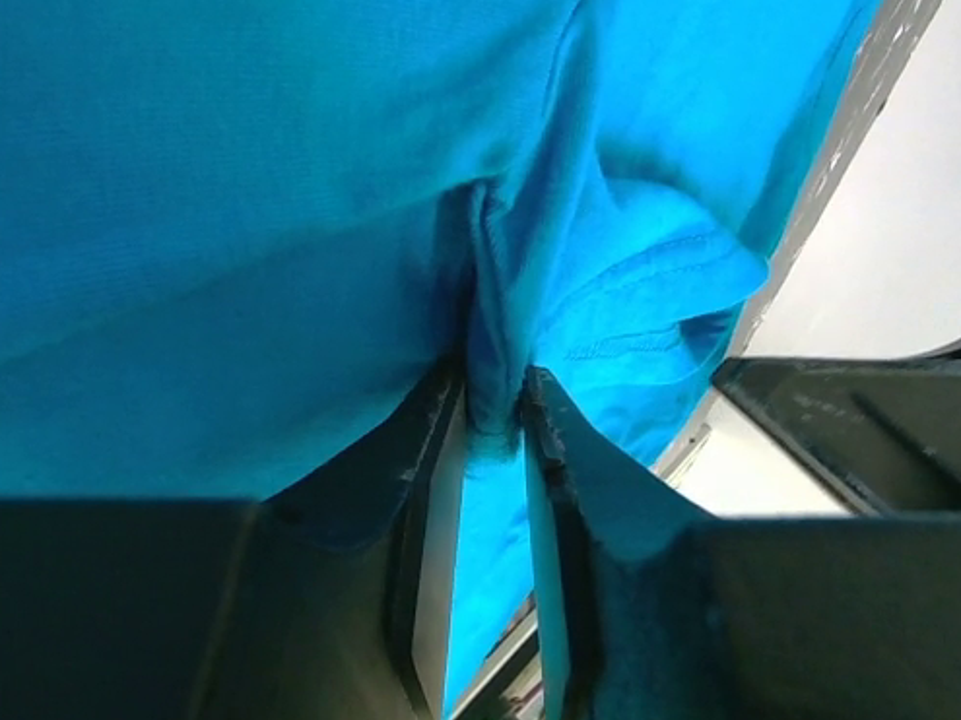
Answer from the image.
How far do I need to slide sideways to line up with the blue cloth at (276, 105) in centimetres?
Left: 2.1 cm.

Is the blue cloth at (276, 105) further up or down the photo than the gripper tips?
Up.

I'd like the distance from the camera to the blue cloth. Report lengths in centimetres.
7.6 cm.

